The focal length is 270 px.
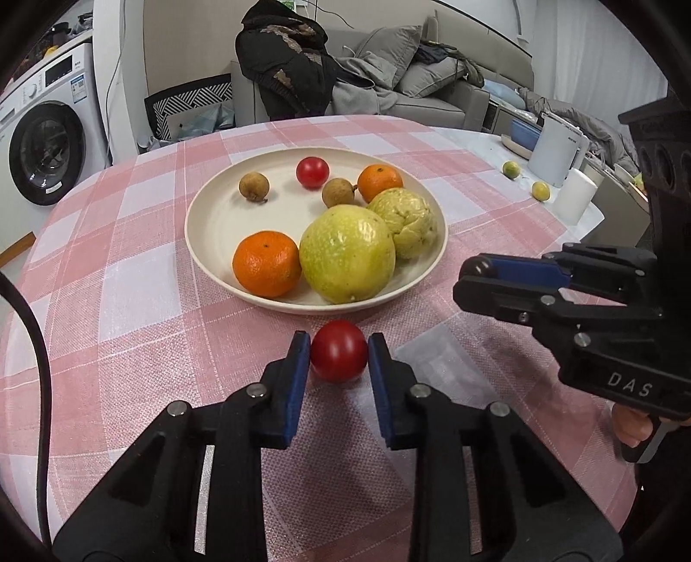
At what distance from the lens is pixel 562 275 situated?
10.5cm

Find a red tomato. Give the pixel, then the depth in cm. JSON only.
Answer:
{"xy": [313, 171], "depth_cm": 22.5}

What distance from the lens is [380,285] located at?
0.13m

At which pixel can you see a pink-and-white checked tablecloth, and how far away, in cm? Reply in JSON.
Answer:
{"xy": [129, 268], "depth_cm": 16.4}

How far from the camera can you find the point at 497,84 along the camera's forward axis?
4.810ft

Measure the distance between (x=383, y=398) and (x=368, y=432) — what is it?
0.159 feet

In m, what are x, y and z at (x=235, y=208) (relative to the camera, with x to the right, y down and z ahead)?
(-0.089, -0.053, 0.211)

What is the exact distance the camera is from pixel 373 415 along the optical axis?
11.9 centimetres

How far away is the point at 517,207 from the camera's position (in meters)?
0.28

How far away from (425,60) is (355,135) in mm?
1284

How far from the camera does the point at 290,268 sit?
141mm

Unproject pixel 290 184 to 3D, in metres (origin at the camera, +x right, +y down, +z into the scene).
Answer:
(-0.047, -0.083, 0.243)

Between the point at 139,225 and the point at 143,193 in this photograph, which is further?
the point at 143,193

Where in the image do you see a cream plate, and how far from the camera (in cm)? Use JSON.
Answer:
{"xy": [207, 224], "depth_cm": 18.5}

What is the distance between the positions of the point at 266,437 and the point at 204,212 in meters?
0.18

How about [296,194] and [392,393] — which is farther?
[296,194]

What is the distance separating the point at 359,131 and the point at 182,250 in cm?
32.7

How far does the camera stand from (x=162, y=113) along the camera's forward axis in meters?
1.08

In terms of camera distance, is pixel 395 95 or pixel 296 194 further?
pixel 395 95

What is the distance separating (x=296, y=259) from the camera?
0.14 m
